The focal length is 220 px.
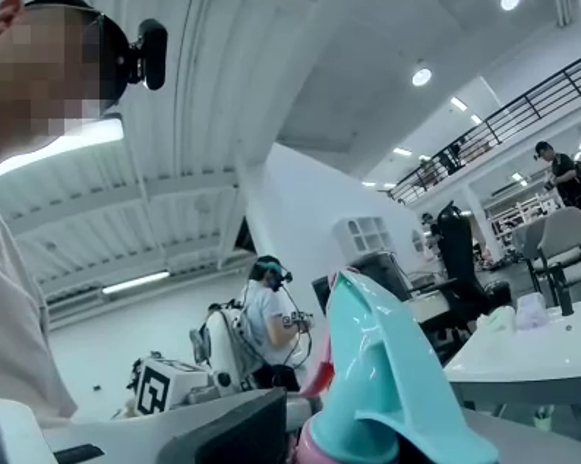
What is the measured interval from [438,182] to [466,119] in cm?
297.0

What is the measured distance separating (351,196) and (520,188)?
18.347ft

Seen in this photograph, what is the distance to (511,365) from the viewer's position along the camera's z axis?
1.066 feet

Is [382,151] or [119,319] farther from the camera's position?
[382,151]

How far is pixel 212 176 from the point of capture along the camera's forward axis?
255.1 cm

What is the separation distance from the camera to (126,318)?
3639 mm

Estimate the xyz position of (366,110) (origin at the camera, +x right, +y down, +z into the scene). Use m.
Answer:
(2.097, -3.664, 6.152)

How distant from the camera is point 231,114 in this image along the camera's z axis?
6.434ft

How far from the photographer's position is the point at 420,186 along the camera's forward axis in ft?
20.769

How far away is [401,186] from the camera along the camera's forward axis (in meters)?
7.031

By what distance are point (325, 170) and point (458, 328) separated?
3.463 m

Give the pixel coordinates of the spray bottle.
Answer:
(353,394)

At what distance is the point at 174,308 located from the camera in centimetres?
407.7

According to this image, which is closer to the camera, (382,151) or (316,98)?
(316,98)

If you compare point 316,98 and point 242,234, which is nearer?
point 242,234

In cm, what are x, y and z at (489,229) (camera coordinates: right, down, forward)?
(499.2, -34.3, 438.3)

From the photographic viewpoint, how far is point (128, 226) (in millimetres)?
2740

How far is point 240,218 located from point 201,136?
1.404m
